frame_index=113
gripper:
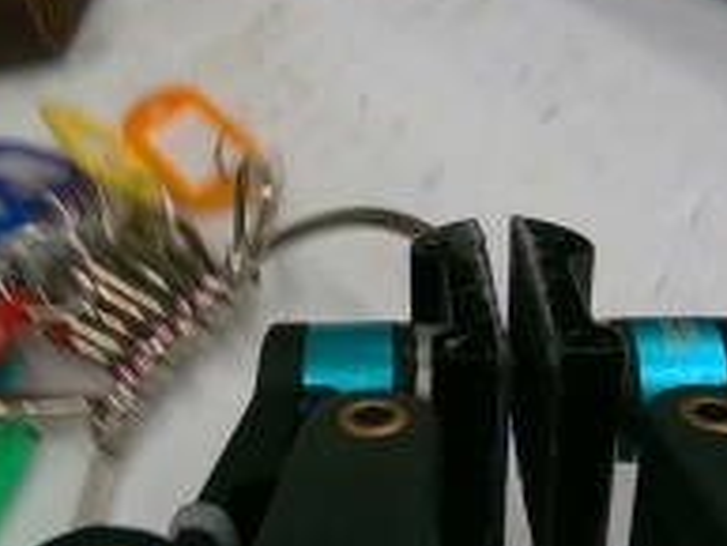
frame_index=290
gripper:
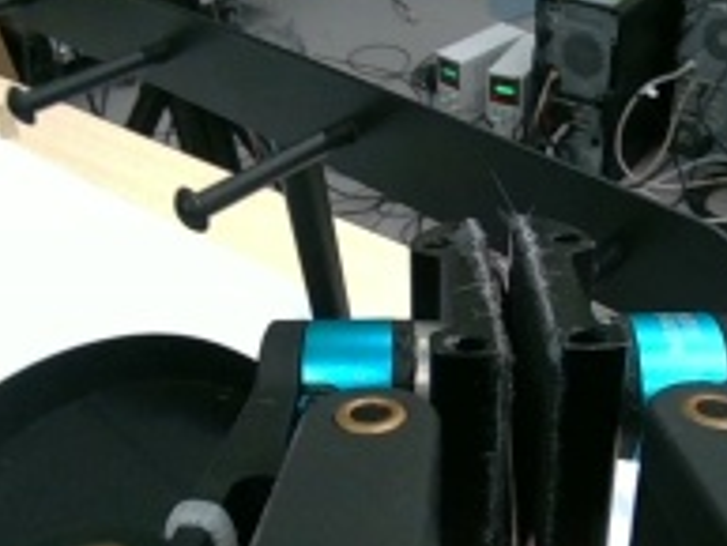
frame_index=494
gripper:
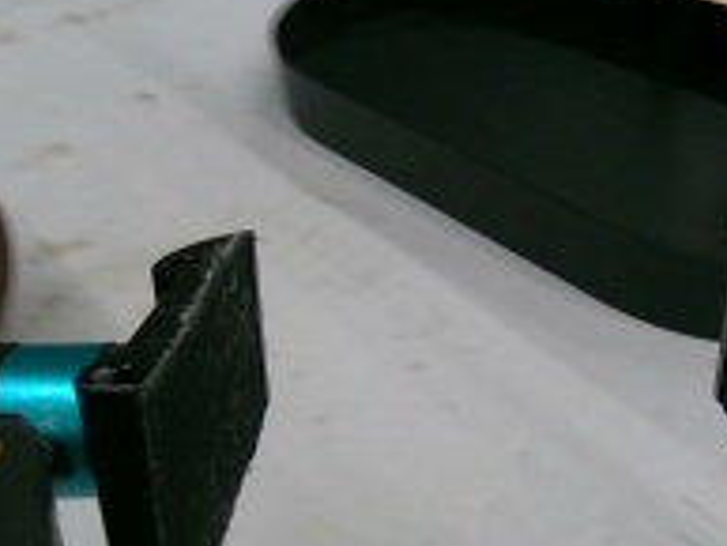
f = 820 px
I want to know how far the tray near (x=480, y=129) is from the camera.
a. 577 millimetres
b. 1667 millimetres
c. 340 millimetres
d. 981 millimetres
c

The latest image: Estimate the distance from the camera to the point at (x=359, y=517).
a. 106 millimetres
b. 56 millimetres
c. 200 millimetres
c

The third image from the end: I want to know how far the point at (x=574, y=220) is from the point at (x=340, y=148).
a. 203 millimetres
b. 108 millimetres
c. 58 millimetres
c

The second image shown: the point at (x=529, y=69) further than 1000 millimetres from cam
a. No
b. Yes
b

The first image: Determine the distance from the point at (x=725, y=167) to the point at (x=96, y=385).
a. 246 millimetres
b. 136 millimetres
b

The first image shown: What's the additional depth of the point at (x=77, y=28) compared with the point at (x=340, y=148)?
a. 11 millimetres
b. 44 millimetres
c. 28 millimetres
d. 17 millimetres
b

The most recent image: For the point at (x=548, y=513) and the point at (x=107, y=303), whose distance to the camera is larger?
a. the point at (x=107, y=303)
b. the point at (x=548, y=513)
a

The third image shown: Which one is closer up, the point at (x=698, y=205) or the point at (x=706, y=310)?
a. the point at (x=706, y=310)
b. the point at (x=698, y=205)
a

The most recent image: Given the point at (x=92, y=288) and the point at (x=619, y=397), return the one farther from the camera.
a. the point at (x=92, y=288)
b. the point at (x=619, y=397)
a

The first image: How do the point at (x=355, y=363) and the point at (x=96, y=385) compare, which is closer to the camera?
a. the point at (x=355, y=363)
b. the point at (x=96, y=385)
a

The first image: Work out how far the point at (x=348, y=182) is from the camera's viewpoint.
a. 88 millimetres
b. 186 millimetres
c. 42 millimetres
b

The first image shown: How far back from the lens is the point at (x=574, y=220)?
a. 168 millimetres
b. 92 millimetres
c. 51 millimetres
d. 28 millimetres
a

